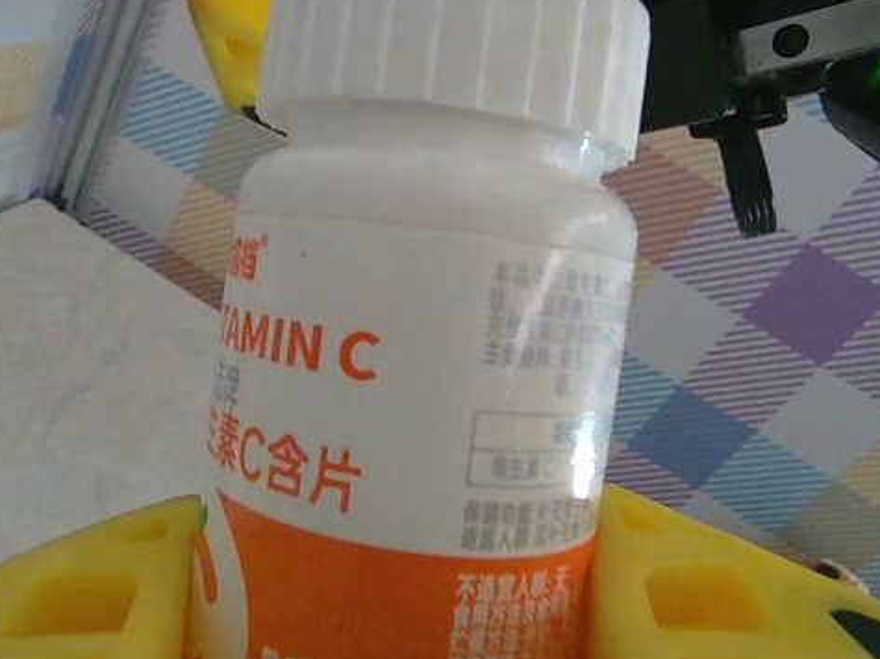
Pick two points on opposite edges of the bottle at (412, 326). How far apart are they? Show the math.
Actual size ≈ 4.3 cm
Opposite edges: (222, 303), (621, 352)
Apparent size = √((621 - 222)² + (352 - 303)²) = 402 px
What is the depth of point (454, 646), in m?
0.067
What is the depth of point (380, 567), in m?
0.066
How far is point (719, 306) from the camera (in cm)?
66.8
